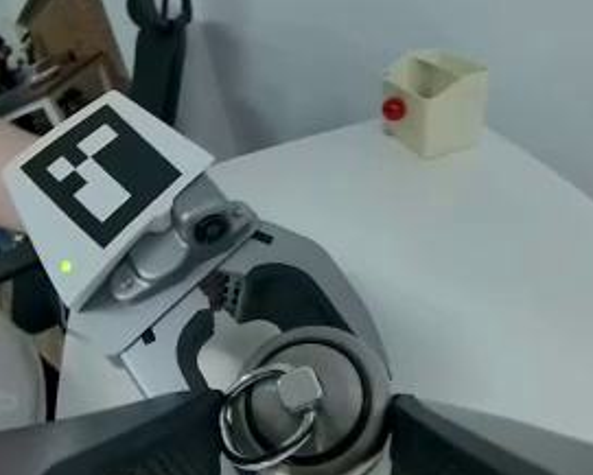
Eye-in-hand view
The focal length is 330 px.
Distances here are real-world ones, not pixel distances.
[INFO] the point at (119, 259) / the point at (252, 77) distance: 1051 mm
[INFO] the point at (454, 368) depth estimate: 231 mm
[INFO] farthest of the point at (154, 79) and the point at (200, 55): the point at (200, 55)
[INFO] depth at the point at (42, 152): 134 mm
